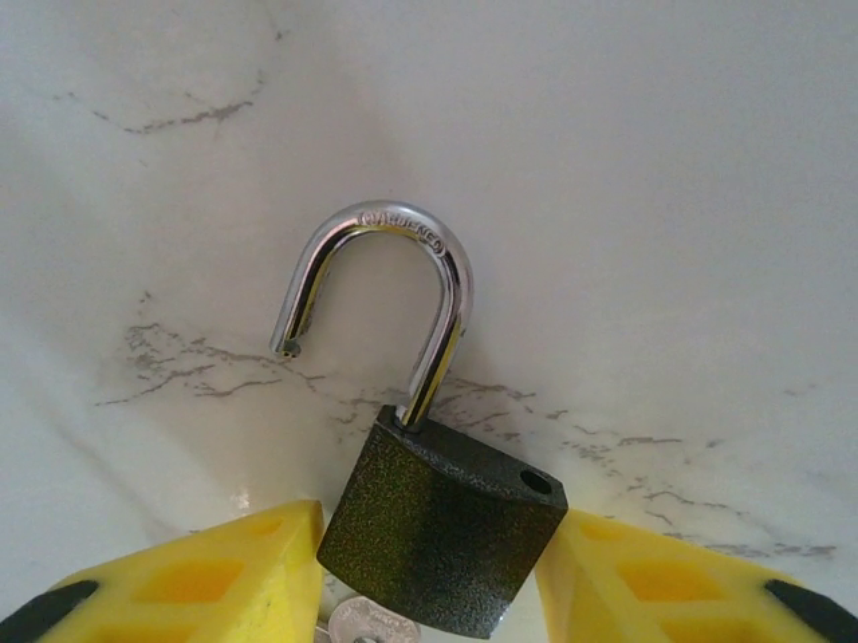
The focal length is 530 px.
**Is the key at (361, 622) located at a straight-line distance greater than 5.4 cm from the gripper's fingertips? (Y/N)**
N.

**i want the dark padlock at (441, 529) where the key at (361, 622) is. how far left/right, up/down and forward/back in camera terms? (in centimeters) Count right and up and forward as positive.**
[-1.5, -2.5, 1.9]

